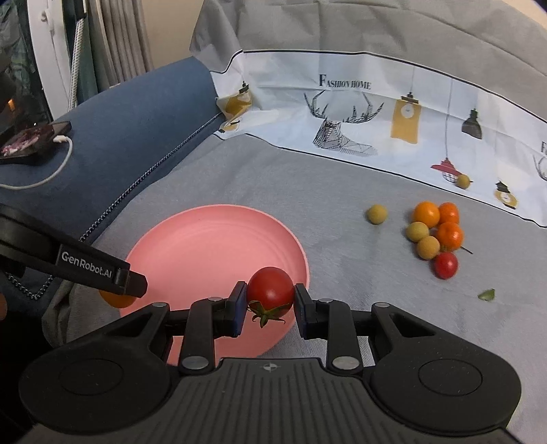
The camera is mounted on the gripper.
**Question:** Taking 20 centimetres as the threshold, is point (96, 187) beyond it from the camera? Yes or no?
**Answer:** yes

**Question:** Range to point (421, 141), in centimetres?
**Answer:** roughly 44.9 centimetres

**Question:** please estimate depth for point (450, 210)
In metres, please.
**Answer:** roughly 0.288 metres

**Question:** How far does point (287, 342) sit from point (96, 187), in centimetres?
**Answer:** roughly 29.6 centimetres

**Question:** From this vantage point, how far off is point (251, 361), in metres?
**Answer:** roughly 0.059 metres

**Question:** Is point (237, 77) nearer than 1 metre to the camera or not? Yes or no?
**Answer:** yes

